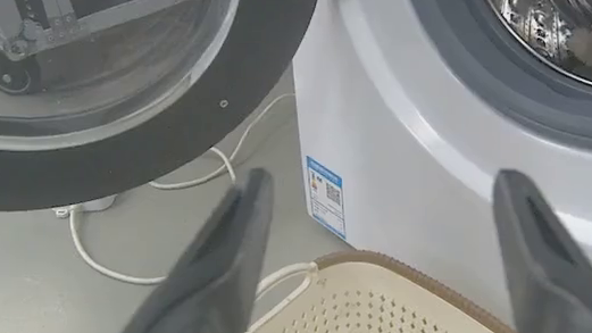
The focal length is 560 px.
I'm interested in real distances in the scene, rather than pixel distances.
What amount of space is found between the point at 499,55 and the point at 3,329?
682 mm

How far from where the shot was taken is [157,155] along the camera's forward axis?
0.527m

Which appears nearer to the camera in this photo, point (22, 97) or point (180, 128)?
point (22, 97)

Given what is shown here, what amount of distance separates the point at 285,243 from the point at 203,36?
0.441 metres

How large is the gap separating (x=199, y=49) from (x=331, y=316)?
0.327 metres

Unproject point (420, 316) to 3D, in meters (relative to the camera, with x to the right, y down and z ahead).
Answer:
(0.127, 0.152, 0.556)

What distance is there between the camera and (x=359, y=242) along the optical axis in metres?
0.719

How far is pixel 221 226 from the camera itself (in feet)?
0.317

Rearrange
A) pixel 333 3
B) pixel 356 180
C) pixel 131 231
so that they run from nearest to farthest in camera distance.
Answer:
pixel 333 3, pixel 356 180, pixel 131 231

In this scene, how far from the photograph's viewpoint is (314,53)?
61.8 cm

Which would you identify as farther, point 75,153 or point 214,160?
point 214,160

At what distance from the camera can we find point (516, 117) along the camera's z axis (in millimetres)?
458

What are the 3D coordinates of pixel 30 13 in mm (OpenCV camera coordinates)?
(-175, -102, 387)

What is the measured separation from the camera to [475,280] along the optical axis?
56.6 centimetres

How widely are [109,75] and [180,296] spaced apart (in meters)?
0.364

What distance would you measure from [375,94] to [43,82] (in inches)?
11.79

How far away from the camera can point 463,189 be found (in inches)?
20.49

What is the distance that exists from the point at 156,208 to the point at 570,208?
25.23 inches

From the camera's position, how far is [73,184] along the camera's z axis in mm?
512

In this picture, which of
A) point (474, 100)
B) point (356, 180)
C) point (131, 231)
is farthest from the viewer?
point (131, 231)

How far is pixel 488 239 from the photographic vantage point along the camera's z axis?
524mm

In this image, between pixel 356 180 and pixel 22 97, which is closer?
pixel 22 97

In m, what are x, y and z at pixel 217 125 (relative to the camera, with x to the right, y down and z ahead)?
(-0.072, -0.039, 0.533)
